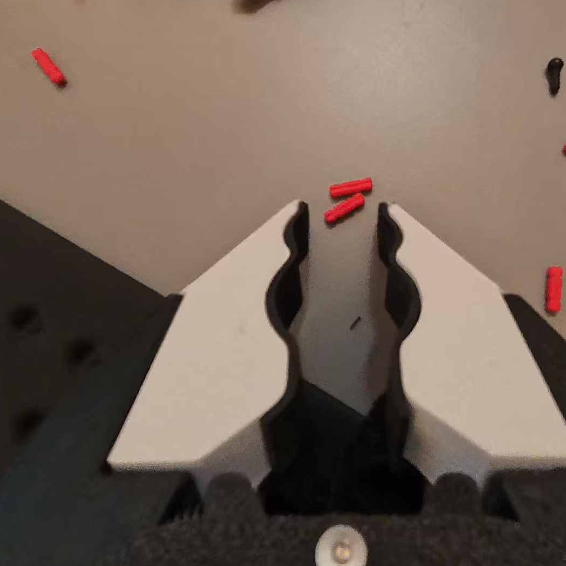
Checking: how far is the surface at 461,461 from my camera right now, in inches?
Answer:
The depth is 2.5 in.
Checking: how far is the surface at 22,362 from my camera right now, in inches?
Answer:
The depth is 5.9 in.
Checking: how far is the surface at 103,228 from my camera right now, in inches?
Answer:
The depth is 6.8 in.
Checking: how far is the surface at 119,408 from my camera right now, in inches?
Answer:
The depth is 3.0 in.
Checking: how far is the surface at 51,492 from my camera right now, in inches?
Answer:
The depth is 2.6 in.
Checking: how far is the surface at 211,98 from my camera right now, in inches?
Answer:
The depth is 6.6 in.
